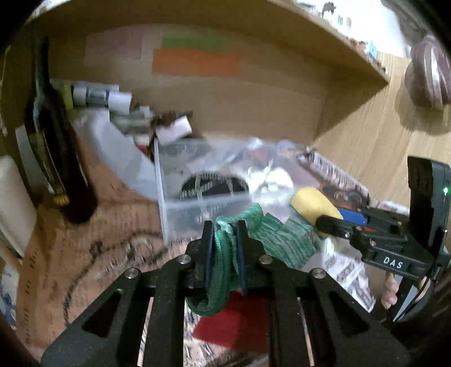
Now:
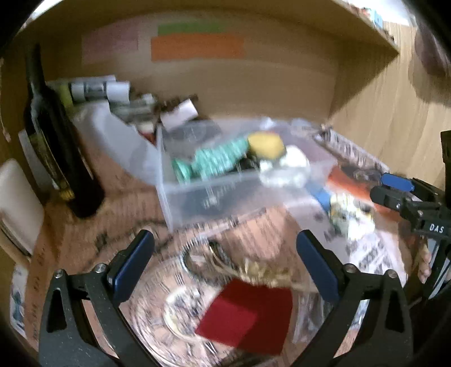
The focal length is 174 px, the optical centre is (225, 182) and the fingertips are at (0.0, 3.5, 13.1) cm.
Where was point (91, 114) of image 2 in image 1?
[91, 121]
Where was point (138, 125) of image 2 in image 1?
[135, 137]
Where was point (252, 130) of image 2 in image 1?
[240, 150]
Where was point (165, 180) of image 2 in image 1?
[165, 195]
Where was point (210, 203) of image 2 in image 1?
[203, 219]
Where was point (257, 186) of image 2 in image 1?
[246, 206]
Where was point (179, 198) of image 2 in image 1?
[176, 213]
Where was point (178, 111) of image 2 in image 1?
[174, 126]
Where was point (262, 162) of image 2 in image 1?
[250, 183]
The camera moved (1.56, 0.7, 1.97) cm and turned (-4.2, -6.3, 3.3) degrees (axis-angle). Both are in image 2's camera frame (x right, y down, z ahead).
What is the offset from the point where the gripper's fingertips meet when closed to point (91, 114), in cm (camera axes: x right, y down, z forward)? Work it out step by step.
In image 1: (91, 121)
Lens distortion: too large to triangulate
Estimated depth: about 19.6 cm
Right of the camera: about -21.1 cm
Down from the camera: about -10.7 cm
From the fingertips = (right, down, depth) - fingertips = (-21.1, -10.7, 19.6) - (0.0, 3.5, 13.1) = (-21.1, -14.2, 6.5) cm
Between the fingers? no
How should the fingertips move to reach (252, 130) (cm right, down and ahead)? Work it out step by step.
In image 1: (240, 150)
Lens distortion: small
Without the rotation = (240, 150) rotated by (4.2, 6.3, -3.3) degrees = (258, 135)
Disparity in x = 258 - 252 = 6 px, too small to triangulate
Estimated depth: about 33.9 cm
Right of the camera: about 5.4 cm
Down from the camera: about -10.7 cm
From the fingertips = (right, down, depth) - fingertips = (5.4, -10.7, 33.9) - (0.0, 3.5, 13.1) = (5.4, -14.2, 20.8) cm
Between the fingers? no
